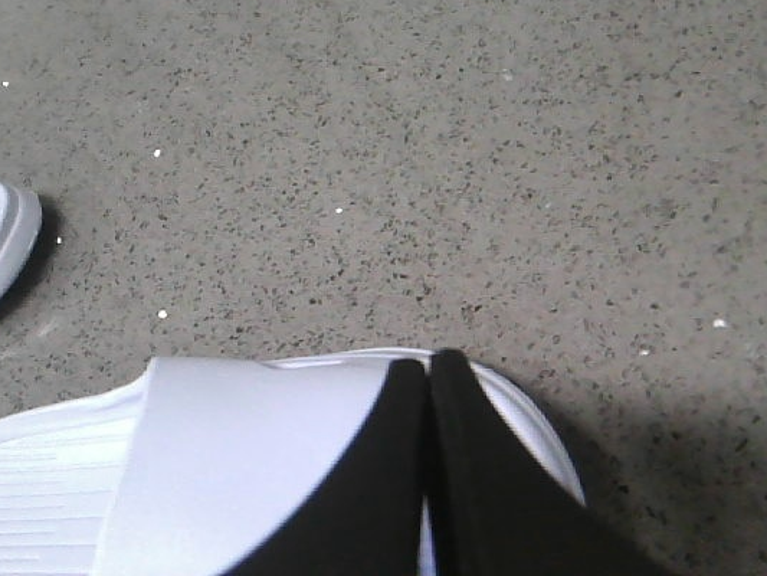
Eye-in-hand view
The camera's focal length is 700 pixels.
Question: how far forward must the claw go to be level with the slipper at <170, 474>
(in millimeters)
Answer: roughly 57mm

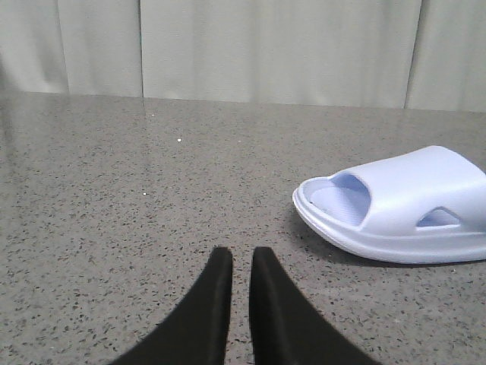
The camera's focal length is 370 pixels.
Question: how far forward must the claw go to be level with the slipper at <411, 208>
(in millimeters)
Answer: roughly 125mm

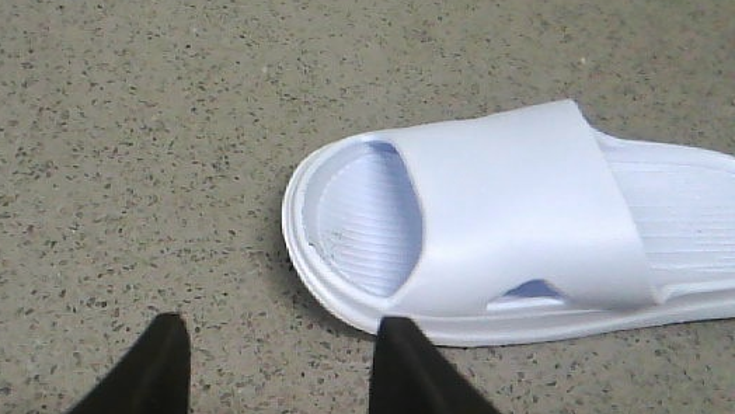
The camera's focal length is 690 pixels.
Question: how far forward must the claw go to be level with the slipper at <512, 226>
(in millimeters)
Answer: roughly 131mm

